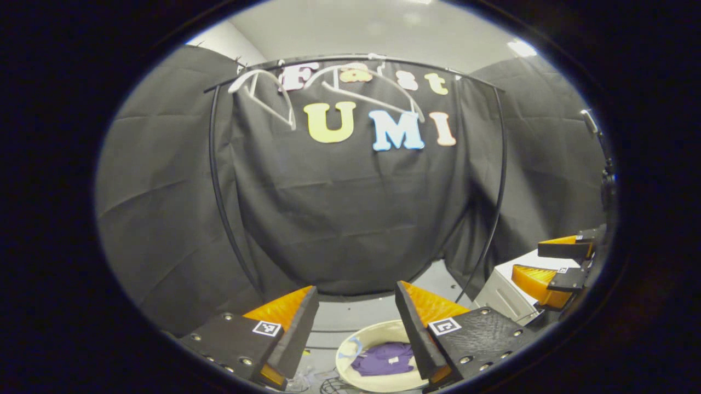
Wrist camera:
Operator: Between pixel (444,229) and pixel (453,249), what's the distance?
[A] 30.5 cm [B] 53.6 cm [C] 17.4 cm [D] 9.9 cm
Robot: [A]
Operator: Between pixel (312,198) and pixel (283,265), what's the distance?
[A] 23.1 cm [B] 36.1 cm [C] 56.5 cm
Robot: [C]
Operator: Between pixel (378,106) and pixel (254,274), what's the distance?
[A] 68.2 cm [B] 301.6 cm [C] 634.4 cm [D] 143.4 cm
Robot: [D]
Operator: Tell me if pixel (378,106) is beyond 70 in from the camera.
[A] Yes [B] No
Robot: [B]
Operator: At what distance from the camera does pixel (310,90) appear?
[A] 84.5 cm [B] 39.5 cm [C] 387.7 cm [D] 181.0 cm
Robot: [A]
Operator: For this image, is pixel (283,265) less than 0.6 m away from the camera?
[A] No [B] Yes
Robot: [A]
